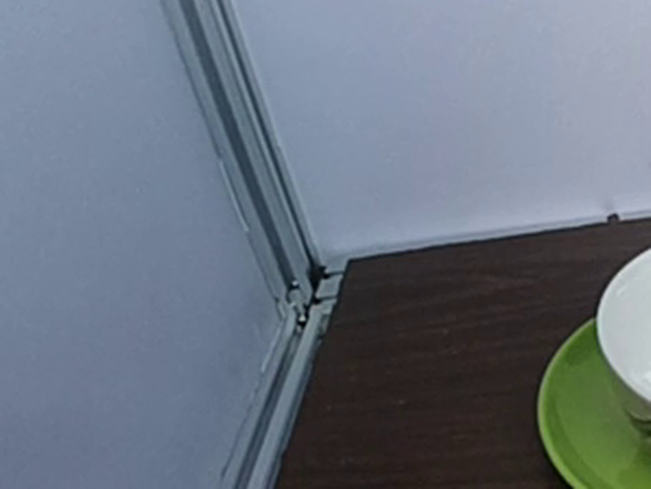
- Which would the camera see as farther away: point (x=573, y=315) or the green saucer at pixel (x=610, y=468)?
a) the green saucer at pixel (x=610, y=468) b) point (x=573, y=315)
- b
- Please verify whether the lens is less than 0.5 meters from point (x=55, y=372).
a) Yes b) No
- a
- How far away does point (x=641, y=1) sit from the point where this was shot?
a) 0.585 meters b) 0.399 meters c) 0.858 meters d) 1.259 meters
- b
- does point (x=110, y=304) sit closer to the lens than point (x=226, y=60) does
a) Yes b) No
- a
